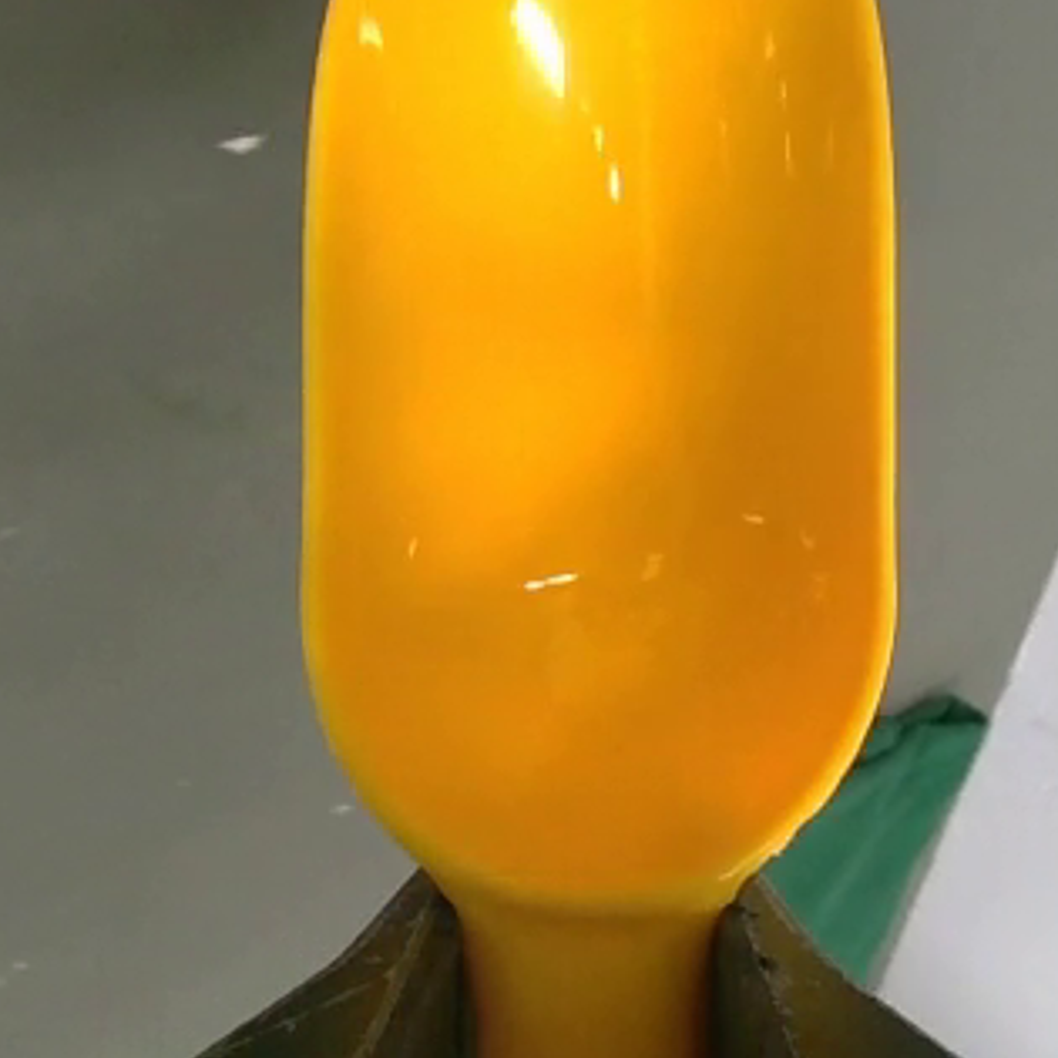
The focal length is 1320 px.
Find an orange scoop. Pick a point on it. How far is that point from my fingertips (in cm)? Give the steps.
Where the fingertips would meet: pixel (591, 879), depth: about 14.9 cm
Orange scoop: pixel (599, 199), depth: about 10.6 cm
Ahead = object depth - fingertip depth = 10.6 - 14.9 = -4.3 cm
Right of the fingertips: about 0.2 cm
Down from the fingertips: about -6.1 cm
Total distance = sqrt(ahead^2 + right^2 + down^2) = sqrt((-4.3)^2 + 0.2^2 + (-6.1)^2) = 7.5 cm
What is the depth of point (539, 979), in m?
0.120
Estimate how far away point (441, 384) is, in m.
0.110
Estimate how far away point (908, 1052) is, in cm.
8.9
